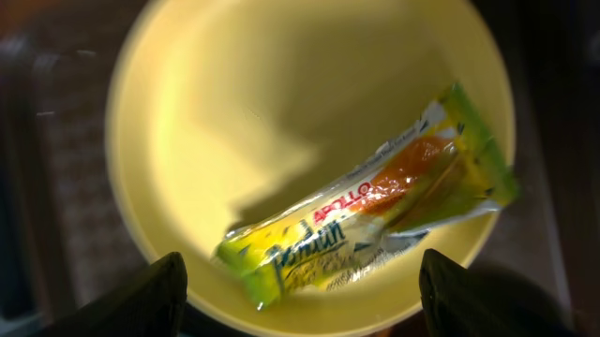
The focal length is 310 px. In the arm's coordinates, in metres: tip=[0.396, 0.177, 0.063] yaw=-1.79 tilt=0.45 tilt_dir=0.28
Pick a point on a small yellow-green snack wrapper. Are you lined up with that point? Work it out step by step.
Small yellow-green snack wrapper: pixel (366, 225)
Going straight down, the gripper lands at: (322, 235)
Error right in the picture ~ 0.020 m
Error up in the picture ~ 0.006 m
Picture right, in the arm's axes = (cos(yaw), sin(yaw)) = (cos(-1.79), sin(-1.79)) = (-0.217, -0.976)
Picture up, in the arm's axes = (-sin(yaw), cos(yaw)) = (0.976, -0.217)
Move = error right * picture right + error up * picture up = 0.020 * (-0.217, -0.976) + 0.006 * (0.976, -0.217) = (0.002, -0.021) m
Target = tip + move = (0.396, 0.177) + (0.002, -0.021) = (0.398, 0.156) m
Length of the move = sqrt(0.002**2 + (-0.021)**2) = 0.021 m
Lined up (within 0.02 m)? 0.021 >= 0.02, so no
